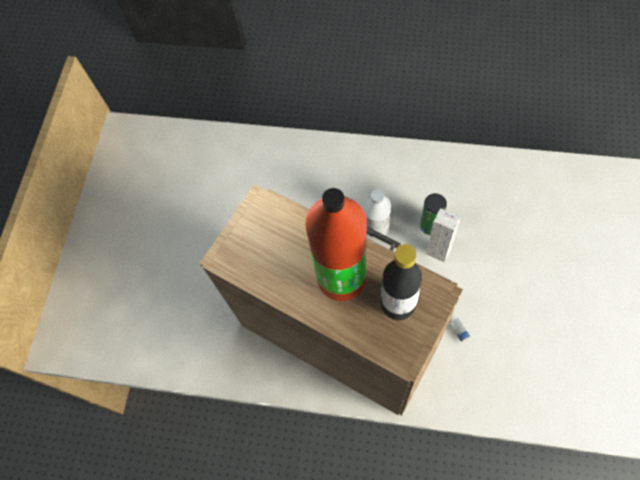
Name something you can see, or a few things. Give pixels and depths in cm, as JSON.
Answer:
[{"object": "box", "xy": [442, 235], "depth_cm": 141.6}]

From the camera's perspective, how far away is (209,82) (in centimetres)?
264.3

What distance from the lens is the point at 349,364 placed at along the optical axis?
47.01 inches

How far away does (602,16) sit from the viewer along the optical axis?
263.8 centimetres

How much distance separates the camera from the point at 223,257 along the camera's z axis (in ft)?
3.779

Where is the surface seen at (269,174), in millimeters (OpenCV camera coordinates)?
(-133, -173, 1674)

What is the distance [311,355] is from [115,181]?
29.68 inches

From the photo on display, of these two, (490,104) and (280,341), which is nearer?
(280,341)

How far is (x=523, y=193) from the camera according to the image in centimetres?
160.2

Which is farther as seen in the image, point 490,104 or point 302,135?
point 490,104

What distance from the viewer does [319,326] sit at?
1089 mm

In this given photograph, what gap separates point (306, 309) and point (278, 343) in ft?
1.202

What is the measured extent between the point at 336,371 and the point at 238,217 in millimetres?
405

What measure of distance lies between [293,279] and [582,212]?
2.751 feet

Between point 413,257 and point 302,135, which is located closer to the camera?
point 413,257

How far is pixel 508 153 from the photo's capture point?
1650mm

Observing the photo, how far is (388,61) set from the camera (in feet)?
8.604

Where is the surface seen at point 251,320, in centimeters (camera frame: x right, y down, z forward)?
(-14.8, 17.4, 136.8)
